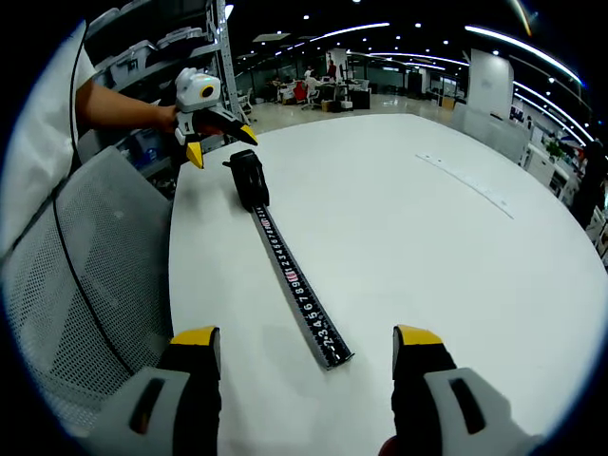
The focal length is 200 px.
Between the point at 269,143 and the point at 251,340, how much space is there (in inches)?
21.08

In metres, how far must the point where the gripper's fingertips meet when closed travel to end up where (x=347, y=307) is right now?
0.072

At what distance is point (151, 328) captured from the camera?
0.165 meters

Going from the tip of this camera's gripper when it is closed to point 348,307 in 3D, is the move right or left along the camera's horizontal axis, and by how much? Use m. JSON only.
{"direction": "right", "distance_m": 0.036}

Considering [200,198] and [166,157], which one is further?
[166,157]

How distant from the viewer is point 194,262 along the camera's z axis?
24.5cm

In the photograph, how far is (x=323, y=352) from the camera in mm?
145

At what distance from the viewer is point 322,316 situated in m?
0.171

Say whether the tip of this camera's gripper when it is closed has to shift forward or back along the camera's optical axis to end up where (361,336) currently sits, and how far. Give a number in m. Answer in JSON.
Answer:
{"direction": "forward", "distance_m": 0.039}

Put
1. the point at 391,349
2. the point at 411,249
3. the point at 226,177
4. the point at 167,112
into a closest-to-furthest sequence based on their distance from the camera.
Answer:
the point at 391,349, the point at 411,249, the point at 167,112, the point at 226,177

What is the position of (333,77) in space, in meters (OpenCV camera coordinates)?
(0.658, -3.927, 3.837)

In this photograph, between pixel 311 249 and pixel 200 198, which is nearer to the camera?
pixel 311 249

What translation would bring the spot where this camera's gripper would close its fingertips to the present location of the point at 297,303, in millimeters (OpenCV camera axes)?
(-13, 3, 57)

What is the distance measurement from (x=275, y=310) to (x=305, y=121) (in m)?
3.630

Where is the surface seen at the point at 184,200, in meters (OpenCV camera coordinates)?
(-0.264, -0.073, 0.369)

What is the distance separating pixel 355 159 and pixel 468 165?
349 millimetres

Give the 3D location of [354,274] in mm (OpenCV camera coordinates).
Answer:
(52, 43, 215)

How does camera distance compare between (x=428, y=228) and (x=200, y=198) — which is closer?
(x=428, y=228)

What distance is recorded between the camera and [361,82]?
3850 millimetres

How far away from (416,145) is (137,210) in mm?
693

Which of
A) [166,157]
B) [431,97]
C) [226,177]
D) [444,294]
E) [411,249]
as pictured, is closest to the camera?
[444,294]

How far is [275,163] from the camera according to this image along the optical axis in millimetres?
435

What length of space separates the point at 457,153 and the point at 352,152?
0.371 meters

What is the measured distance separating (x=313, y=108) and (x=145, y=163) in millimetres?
4157

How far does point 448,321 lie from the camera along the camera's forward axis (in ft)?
0.517

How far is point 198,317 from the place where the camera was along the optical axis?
0.187 metres

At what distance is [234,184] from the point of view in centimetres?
38.6
